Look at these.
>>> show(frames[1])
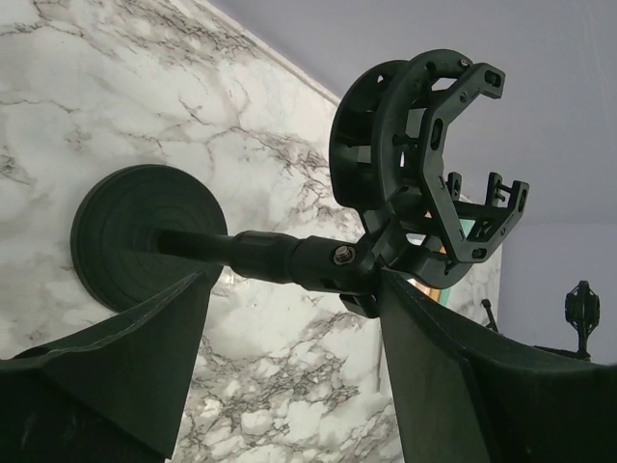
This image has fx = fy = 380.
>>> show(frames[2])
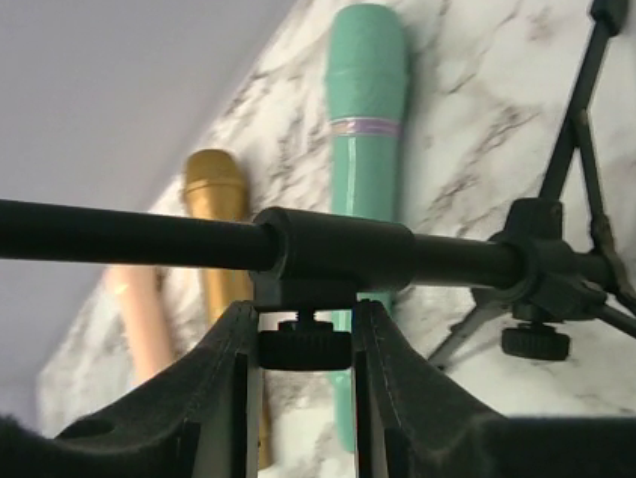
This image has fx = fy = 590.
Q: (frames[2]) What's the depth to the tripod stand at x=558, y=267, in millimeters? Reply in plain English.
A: Looking through the camera, the tripod stand at x=558, y=267 is about 173 mm away.
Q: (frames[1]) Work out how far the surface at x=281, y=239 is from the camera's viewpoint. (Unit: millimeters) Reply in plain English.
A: The surface at x=281, y=239 is at a depth of 182 mm.
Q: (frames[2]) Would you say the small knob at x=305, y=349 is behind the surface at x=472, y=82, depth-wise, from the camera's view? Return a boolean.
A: false
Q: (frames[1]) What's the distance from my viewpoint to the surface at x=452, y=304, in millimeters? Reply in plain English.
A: The surface at x=452, y=304 lies at roughly 686 mm from the camera.
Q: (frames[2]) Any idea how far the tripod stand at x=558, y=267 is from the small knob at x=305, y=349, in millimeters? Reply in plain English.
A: A string stretched from the tripod stand at x=558, y=267 to the small knob at x=305, y=349 would measure 87 mm.
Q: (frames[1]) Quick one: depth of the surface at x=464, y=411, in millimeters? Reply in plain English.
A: The camera's distance to the surface at x=464, y=411 comes out to 65 mm.
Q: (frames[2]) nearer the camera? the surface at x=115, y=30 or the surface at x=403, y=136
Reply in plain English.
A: Between the surface at x=115, y=30 and the surface at x=403, y=136, the one that comes first in depth is the surface at x=403, y=136.
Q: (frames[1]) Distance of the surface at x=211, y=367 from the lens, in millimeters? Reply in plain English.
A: The camera sees the surface at x=211, y=367 at a depth of 312 mm.
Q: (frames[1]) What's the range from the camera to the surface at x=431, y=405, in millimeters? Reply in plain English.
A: Judging by eye, the surface at x=431, y=405 is 82 mm from the camera.
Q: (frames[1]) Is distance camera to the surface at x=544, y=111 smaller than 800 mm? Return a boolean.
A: true
